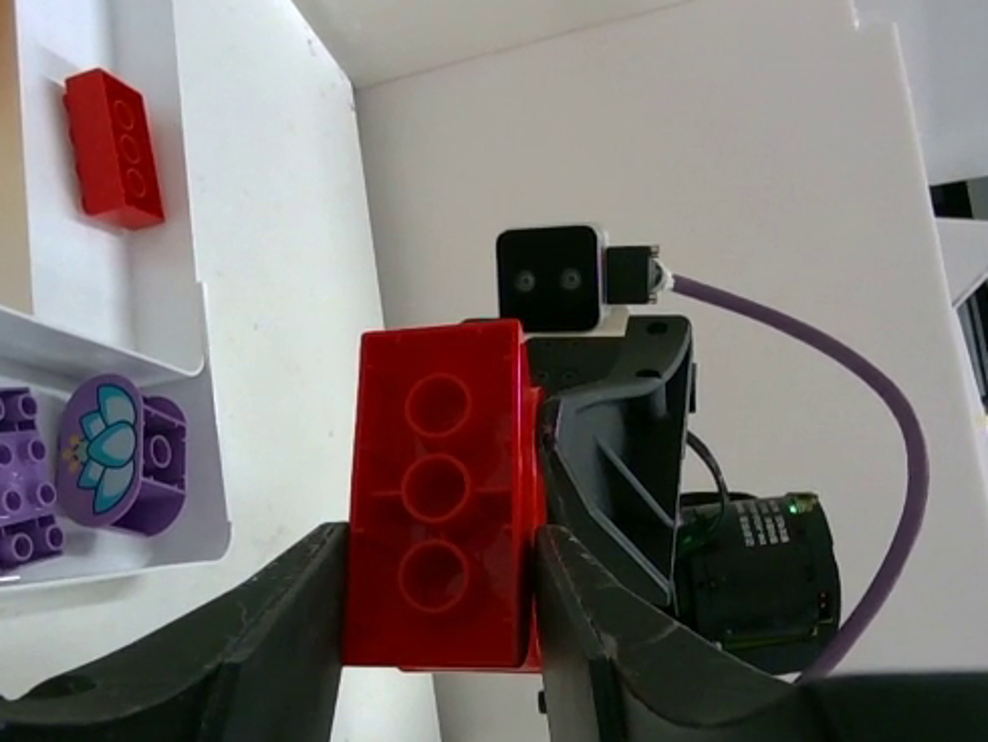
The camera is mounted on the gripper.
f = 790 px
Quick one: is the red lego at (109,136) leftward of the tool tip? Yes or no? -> Yes.
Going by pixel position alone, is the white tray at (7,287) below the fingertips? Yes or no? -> No.
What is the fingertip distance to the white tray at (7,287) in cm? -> Approximately 21.9 centimeters.
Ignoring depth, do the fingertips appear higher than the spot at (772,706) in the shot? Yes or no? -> Yes.
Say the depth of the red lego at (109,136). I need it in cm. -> Approximately 34.7 centimeters.
